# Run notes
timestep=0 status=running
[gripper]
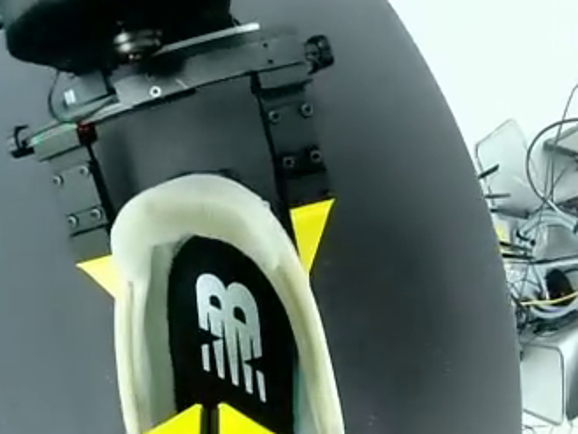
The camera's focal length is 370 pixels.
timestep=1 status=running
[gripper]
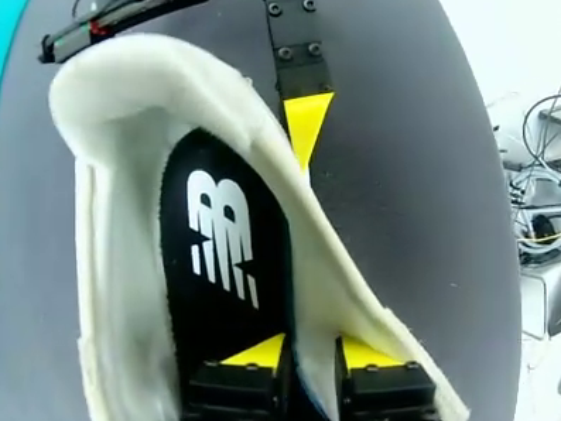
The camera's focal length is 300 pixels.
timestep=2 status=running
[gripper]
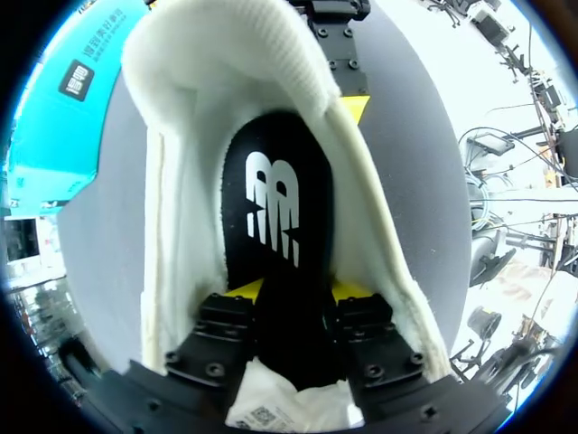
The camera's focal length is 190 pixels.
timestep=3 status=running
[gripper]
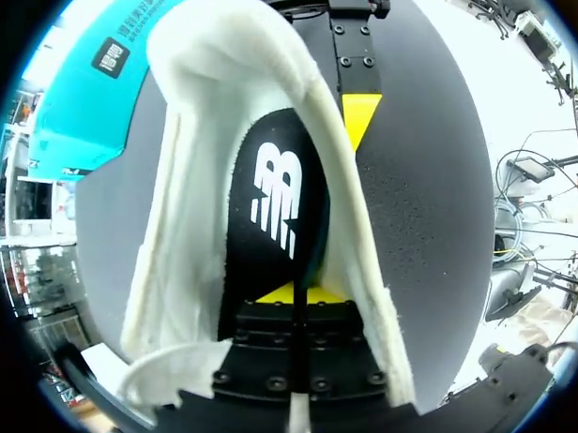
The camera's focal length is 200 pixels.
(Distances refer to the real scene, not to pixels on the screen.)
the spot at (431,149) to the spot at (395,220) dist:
66 mm.
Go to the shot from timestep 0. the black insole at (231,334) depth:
156 mm.
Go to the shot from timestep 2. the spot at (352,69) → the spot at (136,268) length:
239 mm.
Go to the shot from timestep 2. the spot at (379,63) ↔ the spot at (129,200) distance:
280 mm.
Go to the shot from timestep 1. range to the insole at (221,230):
132 mm.
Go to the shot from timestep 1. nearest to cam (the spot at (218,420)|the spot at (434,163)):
The spot at (218,420).
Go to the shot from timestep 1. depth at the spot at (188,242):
129 mm.
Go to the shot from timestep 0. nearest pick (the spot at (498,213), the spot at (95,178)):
The spot at (95,178).
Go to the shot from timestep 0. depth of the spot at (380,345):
201 mm.
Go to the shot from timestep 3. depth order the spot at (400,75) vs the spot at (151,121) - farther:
The spot at (151,121).
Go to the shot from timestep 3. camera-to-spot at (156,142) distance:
170 mm.
